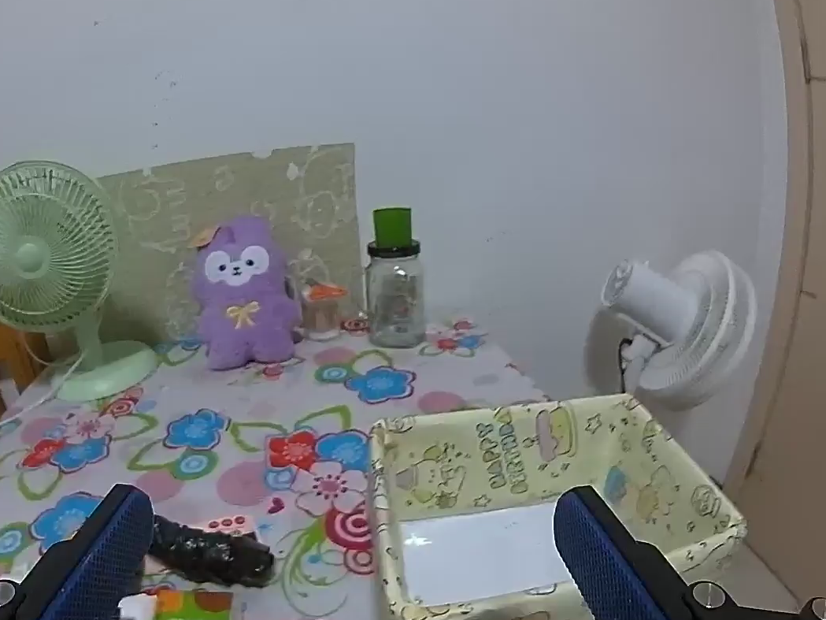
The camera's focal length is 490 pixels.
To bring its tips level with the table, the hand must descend 182 mm.
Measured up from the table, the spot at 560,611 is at 86 mm.
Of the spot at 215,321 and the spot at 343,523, the spot at 343,523 is lower.
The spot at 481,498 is 31 mm above the table.
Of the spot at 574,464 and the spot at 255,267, the spot at 255,267 is higher.
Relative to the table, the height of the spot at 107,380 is 16 mm.
